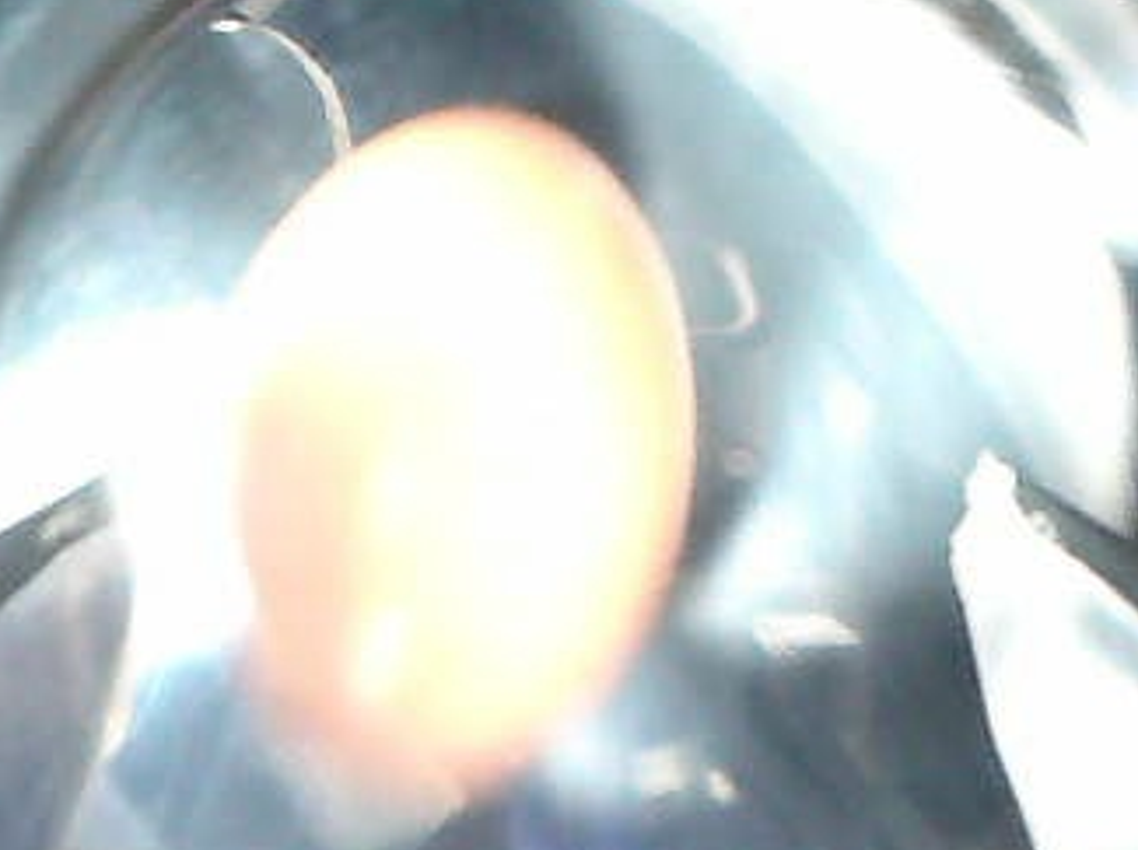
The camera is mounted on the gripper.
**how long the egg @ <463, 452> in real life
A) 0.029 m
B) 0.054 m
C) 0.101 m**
B

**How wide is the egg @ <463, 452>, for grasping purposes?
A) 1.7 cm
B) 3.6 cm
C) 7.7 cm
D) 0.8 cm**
B

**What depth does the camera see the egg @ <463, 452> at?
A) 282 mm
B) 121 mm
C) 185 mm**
B

